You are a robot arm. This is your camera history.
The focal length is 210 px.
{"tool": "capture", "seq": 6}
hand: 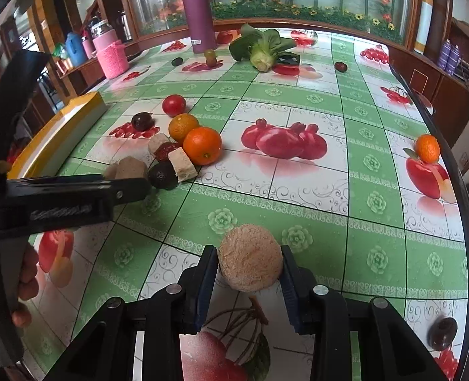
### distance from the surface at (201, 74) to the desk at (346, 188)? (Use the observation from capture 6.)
about 0.314 m

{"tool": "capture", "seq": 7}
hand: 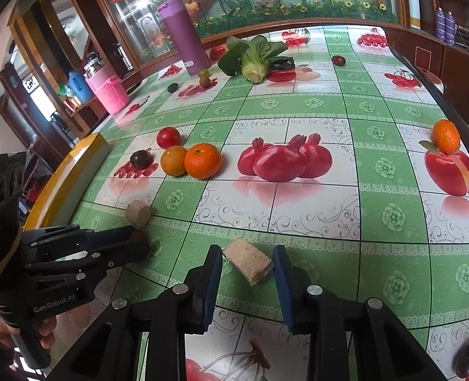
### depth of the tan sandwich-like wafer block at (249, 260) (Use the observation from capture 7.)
about 0.104 m

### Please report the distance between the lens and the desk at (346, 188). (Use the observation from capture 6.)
about 0.157 m

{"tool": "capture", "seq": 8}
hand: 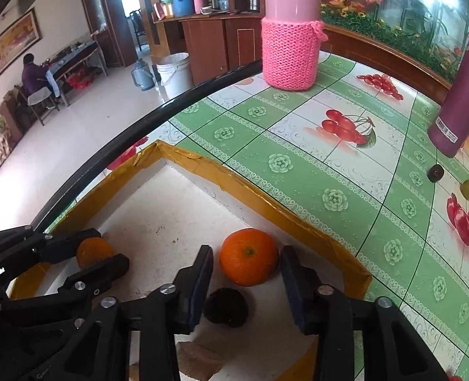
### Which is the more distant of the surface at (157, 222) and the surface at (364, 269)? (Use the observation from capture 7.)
the surface at (157, 222)

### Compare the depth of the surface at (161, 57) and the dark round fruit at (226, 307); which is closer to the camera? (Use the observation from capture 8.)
the dark round fruit at (226, 307)

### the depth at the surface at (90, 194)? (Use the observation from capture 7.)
about 0.270 m

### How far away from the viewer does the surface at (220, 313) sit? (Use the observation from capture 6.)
about 0.114 m

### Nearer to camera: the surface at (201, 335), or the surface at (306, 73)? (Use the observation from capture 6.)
the surface at (201, 335)

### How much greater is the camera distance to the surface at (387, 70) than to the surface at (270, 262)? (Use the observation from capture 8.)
about 0.522 m

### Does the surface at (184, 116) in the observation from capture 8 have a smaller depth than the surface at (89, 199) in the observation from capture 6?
no

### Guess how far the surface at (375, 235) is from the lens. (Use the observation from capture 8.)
about 0.131 m

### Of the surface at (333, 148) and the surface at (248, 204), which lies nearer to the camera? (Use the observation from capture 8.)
the surface at (248, 204)

